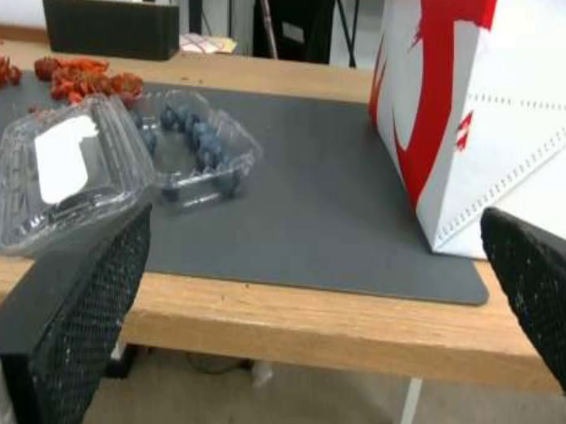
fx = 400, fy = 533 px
I'd like to know which is nearer the camera: the spot at pixel [237, 29] or the spot at pixel [220, 305].
Answer: the spot at pixel [220, 305]
What's the distance from my viewpoint to the spot at pixel [379, 107], in centimetres?
Answer: approximately 46.8cm
What distance is the spot at pixel [43, 404] from the camera at, in centimetres?
Answer: approximately 7.2cm
Work out how far the spot at pixel [220, 305] is from the spot at pixel [379, 107]. (Unit: centimetres)
Answer: approximately 29.8cm
Compute the depth of the spot at pixel [373, 243] in camera coordinates. (Unit: centimetres)
Answer: approximately 31.7cm
Compute the depth of the spot at pixel [564, 131] in camera coordinates. (Unit: centimetres)
Answer: approximately 26.5cm
Please report the distance between the lens and the spot at pixel [11, 78]. (Unit: centimetres)
Answer: approximately 56.8cm
